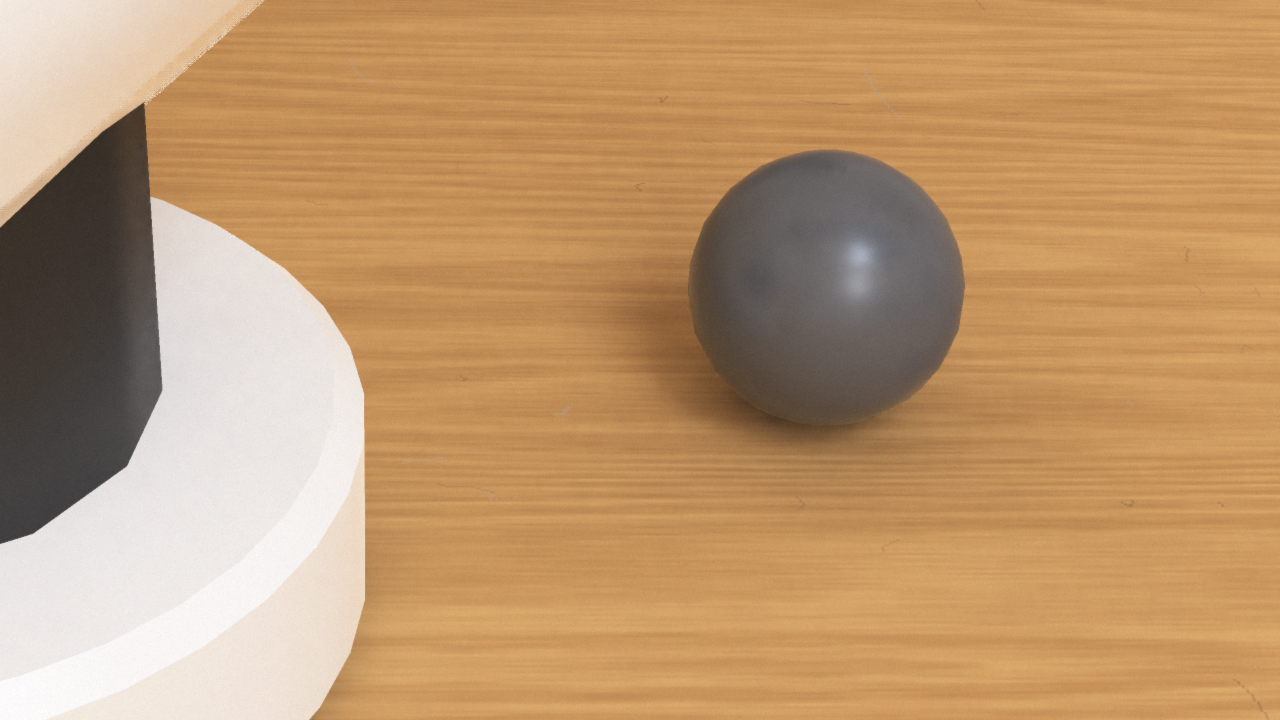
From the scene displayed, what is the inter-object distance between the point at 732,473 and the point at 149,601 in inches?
4.44

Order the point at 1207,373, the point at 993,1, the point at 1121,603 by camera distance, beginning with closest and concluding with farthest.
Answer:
1. the point at 1121,603
2. the point at 1207,373
3. the point at 993,1

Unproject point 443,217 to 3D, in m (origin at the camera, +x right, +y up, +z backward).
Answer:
(-0.035, 0.025, -0.439)

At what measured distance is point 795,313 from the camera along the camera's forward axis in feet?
1.21

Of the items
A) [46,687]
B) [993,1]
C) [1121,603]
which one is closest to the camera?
[46,687]

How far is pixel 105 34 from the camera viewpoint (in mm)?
266

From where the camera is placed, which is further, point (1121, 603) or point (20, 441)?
point (1121, 603)

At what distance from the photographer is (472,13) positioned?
1.658 ft

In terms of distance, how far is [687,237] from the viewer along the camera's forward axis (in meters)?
0.44

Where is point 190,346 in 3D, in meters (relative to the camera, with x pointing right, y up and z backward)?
(-0.061, 0.002, -0.341)

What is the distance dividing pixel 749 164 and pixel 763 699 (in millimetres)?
146

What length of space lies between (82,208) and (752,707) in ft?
0.37

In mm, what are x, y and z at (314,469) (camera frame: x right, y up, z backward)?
(-42, -14, -320)

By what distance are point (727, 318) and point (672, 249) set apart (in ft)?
0.21

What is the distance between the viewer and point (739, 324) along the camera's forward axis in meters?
0.37

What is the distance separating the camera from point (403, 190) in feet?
1.46

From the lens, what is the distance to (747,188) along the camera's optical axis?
0.38 metres

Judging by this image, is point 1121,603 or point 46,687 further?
point 1121,603

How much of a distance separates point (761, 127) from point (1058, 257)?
0.07 m

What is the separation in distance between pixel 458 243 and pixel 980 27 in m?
0.14

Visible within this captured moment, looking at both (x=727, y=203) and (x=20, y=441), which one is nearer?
(x=20, y=441)

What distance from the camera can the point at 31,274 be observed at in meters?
0.29

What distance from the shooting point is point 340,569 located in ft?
1.07
